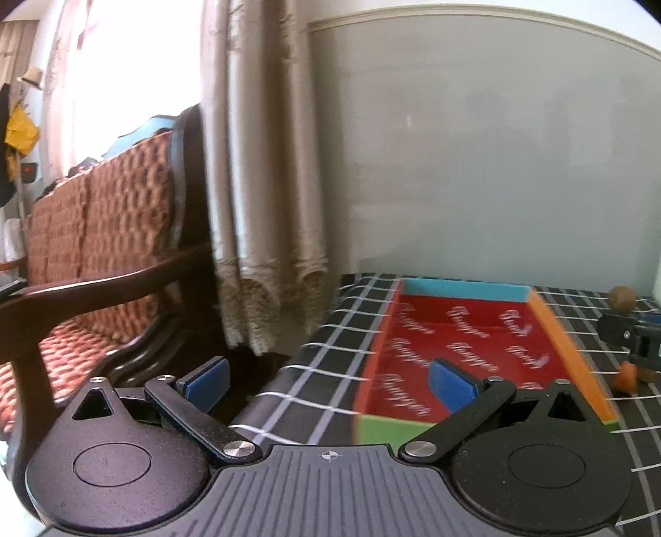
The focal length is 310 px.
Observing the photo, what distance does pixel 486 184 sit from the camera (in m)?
0.48

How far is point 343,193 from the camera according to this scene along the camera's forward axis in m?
0.59

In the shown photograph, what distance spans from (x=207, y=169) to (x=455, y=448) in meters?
0.55

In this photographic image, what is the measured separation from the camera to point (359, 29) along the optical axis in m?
0.46

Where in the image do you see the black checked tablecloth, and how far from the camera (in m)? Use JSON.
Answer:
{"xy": [331, 347], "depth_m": 0.332}

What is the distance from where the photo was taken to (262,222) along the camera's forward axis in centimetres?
51.7

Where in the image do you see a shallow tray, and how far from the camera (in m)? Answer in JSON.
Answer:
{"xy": [467, 289], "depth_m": 0.342}

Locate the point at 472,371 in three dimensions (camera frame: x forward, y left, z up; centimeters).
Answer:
(26.9, -13.7, -8.2)

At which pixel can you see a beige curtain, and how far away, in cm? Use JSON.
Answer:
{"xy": [265, 165], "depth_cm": 50.1}

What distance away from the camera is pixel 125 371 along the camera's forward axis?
1.538 ft

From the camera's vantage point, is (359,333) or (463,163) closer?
(359,333)

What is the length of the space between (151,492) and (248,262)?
1.624ft

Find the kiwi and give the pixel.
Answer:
(623, 298)

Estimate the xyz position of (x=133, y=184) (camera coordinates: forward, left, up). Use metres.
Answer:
(0.605, 0.474, 0.245)

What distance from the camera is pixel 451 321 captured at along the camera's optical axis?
35.8cm

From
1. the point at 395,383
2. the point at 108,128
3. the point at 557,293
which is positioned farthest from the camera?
the point at 108,128

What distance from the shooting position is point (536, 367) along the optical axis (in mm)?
257

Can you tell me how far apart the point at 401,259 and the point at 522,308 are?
0.948 ft

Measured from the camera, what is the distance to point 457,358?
0.29 m

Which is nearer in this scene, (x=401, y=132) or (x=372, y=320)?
(x=372, y=320)

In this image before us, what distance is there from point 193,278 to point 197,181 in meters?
0.20
